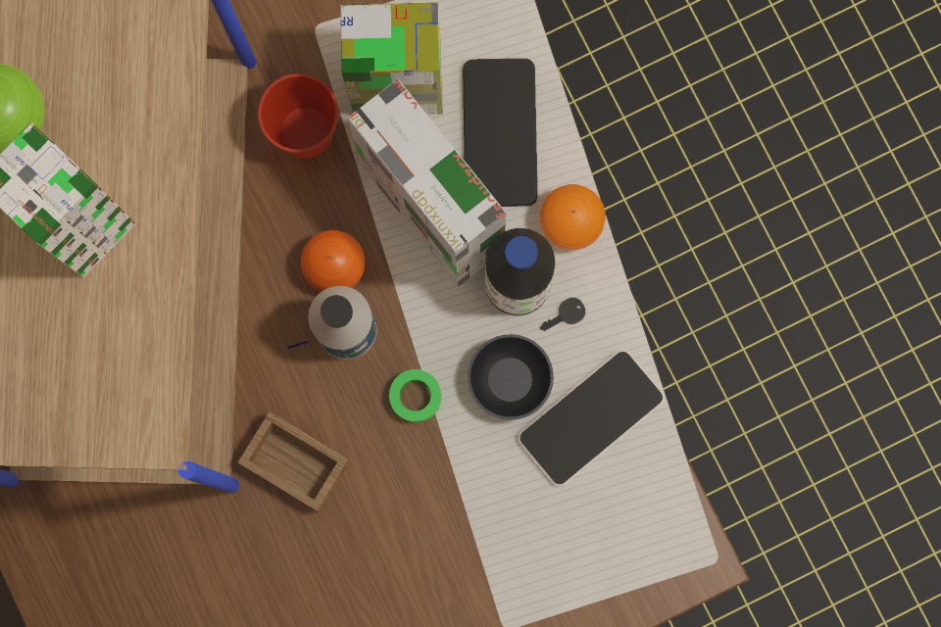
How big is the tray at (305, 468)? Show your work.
Real size ≈ 9.4 cm
Endpoints: (254, 437), (334, 486)
Size in pixels = sqrt((334 - 254)^2 + (486 - 437)^2) = 94 px
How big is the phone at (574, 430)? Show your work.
Real size ≈ 14.4 cm
Endpoints: (536, 463), (646, 372)
Size in pixels = sqrt((646 - 536)^2 + (463 - 372)^2) = 143 px
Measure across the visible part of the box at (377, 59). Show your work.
Real size ≈ 9.5 cm
Endpoints: (341, 60), (441, 58)
Size in pixels = sqrt((441 - 341)^2 + (60 - 58)^2) = 100 px
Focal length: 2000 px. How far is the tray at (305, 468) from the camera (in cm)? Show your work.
Depth = focal length * real size / size in pixels = 2000 * 9.4 / 94 = 200.0 cm
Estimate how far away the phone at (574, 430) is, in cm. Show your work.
Depth = focal length * real size / size in pixels = 2000 * 14.4 / 143 = 201.4 cm
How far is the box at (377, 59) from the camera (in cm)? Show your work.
Depth = focal length * real size / size in pixels = 2000 * 9.5 / 100 = 190.0 cm
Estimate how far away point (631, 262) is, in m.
2.660
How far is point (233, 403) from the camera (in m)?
2.024
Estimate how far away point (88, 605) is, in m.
2.009
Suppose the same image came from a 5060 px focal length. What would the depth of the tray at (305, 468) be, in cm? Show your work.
Depth = focal length * real size / size in pixels = 5060 * 9.4 / 94 = 506.0 cm
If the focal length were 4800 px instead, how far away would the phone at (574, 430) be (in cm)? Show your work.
Depth = focal length * real size / size in pixels = 4800 * 14.4 / 143 = 483.4 cm
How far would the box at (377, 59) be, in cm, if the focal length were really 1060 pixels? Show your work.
Depth = focal length * real size / size in pixels = 1060 * 9.5 / 100 = 100.7 cm
